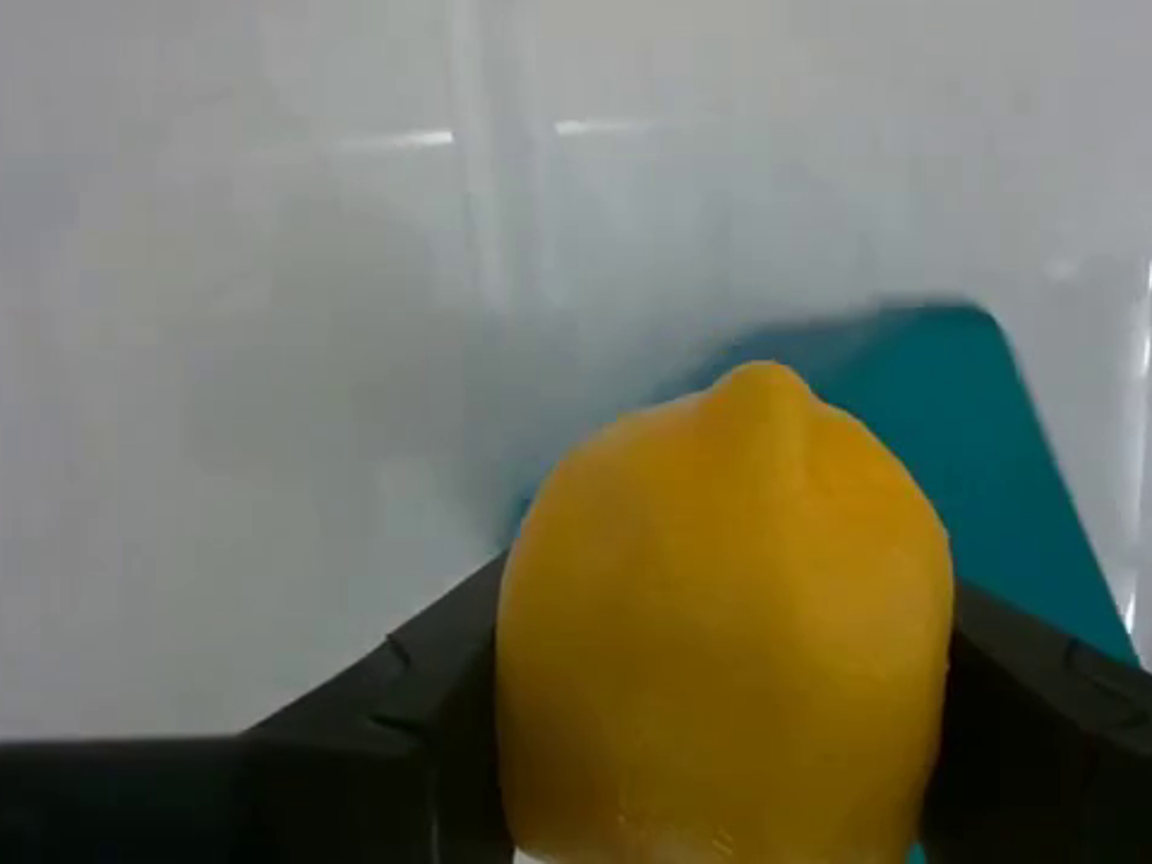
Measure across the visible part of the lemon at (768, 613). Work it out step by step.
True span: about 4.4 cm
Edge pixels: (500, 613), (951, 613)
Span in pixels = 951 - 500 = 451 px
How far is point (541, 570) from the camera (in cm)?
7.6
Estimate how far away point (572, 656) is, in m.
0.071
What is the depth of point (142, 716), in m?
0.185
